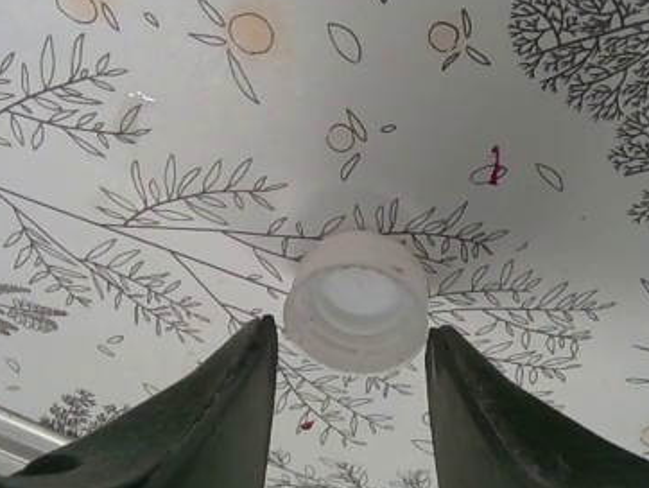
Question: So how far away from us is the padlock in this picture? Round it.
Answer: no padlock in view

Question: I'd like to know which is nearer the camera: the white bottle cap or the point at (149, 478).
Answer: the point at (149, 478)

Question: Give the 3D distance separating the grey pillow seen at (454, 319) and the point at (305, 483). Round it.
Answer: no grey pillow in this image

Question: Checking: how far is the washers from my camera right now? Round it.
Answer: no washers in this image

